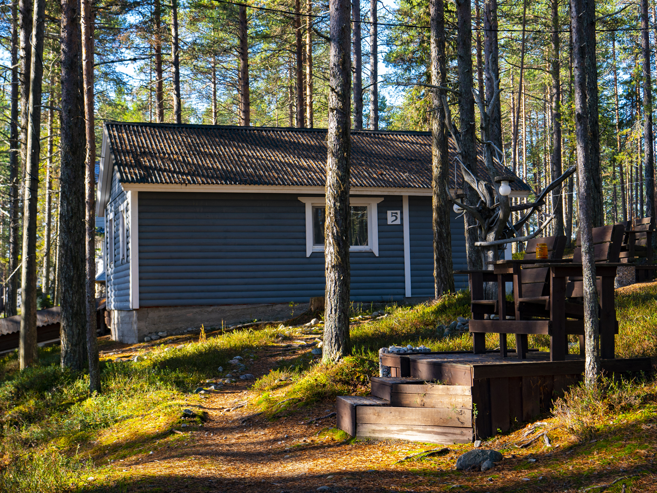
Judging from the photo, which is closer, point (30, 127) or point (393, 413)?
point (393, 413)

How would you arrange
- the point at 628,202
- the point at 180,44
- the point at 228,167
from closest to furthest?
1. the point at 228,167
2. the point at 180,44
3. the point at 628,202

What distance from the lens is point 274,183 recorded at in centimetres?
1414

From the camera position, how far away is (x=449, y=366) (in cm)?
529

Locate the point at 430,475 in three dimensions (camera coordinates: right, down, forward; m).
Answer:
(0.80, 1.79, 4.43)

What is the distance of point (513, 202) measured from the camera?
1742cm

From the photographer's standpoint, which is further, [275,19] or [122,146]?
[275,19]

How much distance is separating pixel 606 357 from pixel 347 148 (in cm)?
455

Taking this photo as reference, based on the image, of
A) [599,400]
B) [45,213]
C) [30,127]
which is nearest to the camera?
[599,400]

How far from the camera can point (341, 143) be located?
27.0 feet

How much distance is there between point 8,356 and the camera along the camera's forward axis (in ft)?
51.6

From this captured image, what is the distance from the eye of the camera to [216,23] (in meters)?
25.9

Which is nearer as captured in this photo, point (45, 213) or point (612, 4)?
point (612, 4)

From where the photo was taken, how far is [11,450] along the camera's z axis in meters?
7.68

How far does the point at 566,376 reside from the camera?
17.6 ft

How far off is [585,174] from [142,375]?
7558 millimetres

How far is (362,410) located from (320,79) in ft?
118

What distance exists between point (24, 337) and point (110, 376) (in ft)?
12.4

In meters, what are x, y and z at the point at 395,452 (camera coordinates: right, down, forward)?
(0.61, 1.87, 5.12)

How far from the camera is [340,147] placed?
8250 millimetres

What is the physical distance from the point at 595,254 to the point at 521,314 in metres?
1.05

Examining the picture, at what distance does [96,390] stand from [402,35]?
20058 mm

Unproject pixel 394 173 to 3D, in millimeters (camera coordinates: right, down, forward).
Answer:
(1828, -2033, 15633)
